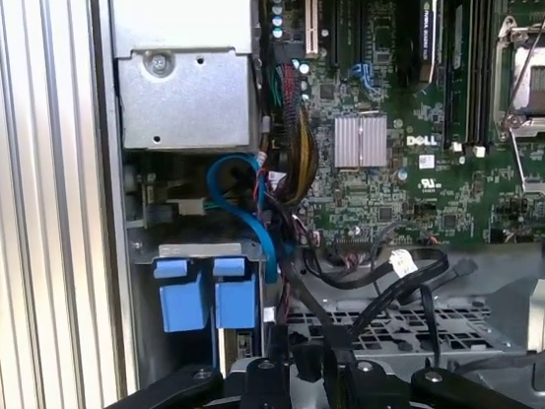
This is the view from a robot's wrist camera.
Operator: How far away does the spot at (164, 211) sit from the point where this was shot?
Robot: 22.1 centimetres.
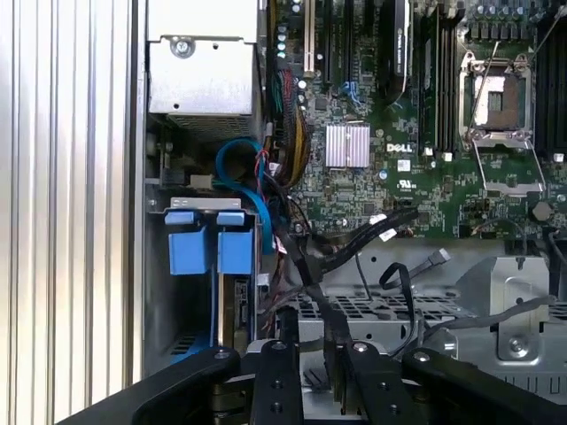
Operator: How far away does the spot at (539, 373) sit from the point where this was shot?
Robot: 28.3 centimetres.
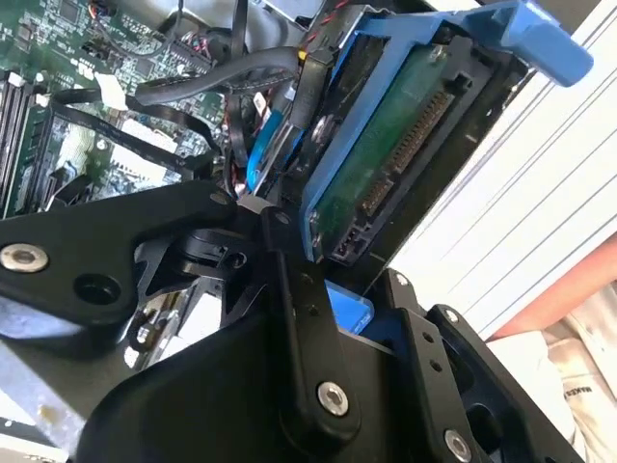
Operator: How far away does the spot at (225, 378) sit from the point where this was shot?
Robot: 6.6 centimetres.
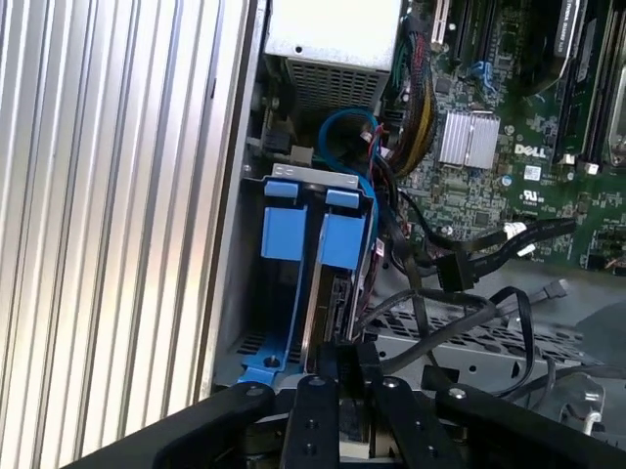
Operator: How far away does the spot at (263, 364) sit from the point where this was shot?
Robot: 22.8 centimetres.
